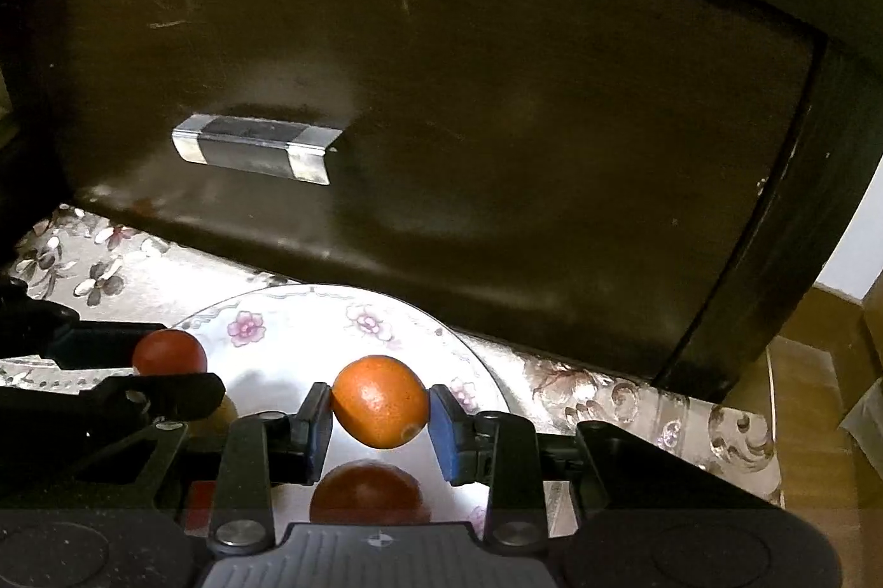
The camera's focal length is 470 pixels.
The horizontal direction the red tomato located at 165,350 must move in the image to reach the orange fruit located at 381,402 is right.
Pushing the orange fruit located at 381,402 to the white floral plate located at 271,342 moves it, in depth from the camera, farther
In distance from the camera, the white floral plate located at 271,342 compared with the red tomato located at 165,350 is farther.
